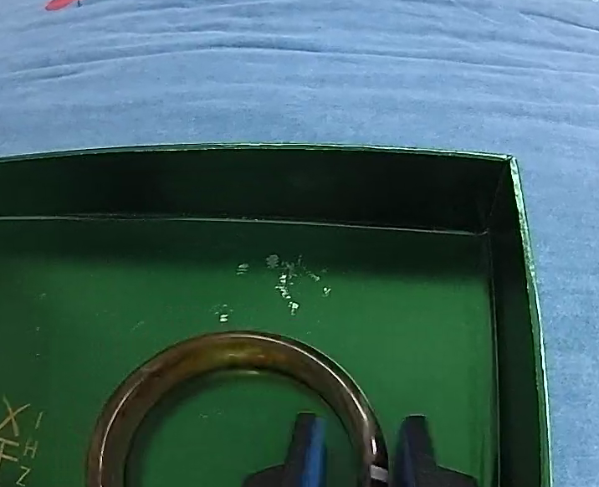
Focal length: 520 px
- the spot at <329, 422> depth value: 5.1 in.
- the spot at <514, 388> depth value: 4.5 in.
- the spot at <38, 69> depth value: 11.5 in.
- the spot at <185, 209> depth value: 6.9 in.
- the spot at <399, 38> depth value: 10.3 in.
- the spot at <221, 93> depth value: 9.4 in.
